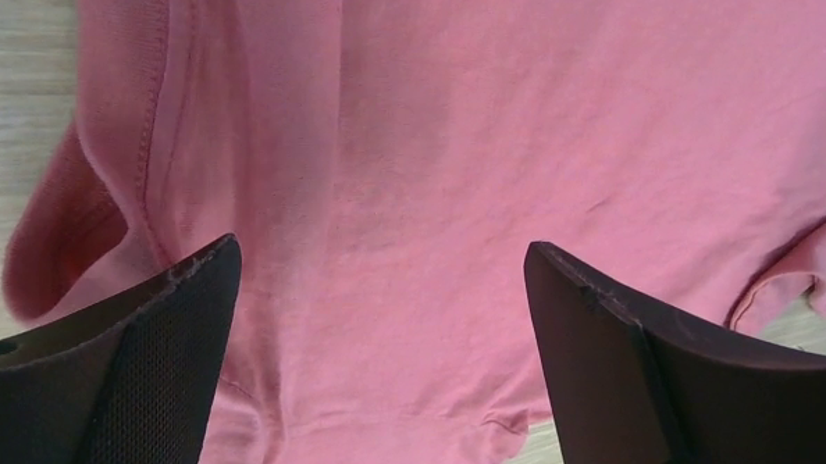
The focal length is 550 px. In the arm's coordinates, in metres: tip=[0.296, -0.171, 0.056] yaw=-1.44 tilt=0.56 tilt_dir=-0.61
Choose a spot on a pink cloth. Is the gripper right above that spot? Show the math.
Pink cloth: at (399, 65)
Going straight down, the gripper lands at: (336, 182)
Error right in the image: about 0.022 m
Error up in the image: about 0.038 m
Image right, in the arm's axes = (cos(yaw), sin(yaw)) = (cos(-1.44), sin(-1.44)) = (0.130, -0.991)
Image up, in the arm's axes = (-sin(yaw), cos(yaw)) = (0.991, 0.130)
Move = error right * image right + error up * image up = 0.022 * (0.130, -0.991) + 0.038 * (0.991, 0.130) = (0.041, -0.017) m
Goal = tip + move = (0.296, -0.171) + (0.041, -0.017) = (0.337, -0.188) m
Length of the move = sqrt(0.041^2 + (-0.017)^2) = 0.044 m
Lined up (within 0.02 m)? 0.044 >= 0.02, so no
